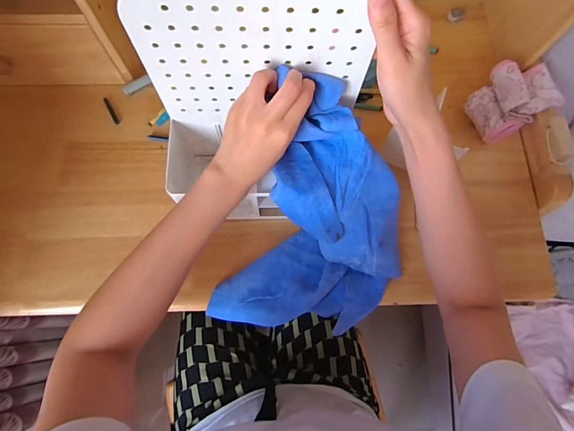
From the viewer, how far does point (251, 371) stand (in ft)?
2.179

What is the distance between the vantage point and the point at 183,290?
471 mm

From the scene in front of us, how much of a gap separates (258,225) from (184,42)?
10.25 inches

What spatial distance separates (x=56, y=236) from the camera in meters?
0.482

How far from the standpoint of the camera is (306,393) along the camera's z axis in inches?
21.92

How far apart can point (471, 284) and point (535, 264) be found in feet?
0.633

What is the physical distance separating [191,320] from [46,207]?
0.343 metres

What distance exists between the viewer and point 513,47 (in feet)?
1.769

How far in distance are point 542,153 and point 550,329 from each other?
0.507m

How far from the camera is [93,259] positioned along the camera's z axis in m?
0.480

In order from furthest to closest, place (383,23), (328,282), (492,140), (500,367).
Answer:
1. (492,140)
2. (328,282)
3. (500,367)
4. (383,23)

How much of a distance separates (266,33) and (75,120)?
394mm

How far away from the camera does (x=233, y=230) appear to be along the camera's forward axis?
1.633 feet

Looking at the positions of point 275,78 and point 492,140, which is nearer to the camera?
point 275,78

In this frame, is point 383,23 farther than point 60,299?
No

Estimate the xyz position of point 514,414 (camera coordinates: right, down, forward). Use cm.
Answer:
(18.5, 16.2, 28.3)

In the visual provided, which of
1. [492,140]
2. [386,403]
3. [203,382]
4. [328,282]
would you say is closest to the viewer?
[328,282]

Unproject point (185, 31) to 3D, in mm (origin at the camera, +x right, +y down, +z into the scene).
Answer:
(-88, -159, 301)

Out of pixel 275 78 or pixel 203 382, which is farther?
pixel 203 382

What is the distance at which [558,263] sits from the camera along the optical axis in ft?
2.759

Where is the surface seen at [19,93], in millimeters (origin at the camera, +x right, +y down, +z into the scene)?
(-426, -194, 552)

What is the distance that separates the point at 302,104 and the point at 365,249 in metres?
0.199

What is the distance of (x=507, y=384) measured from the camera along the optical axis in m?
0.302
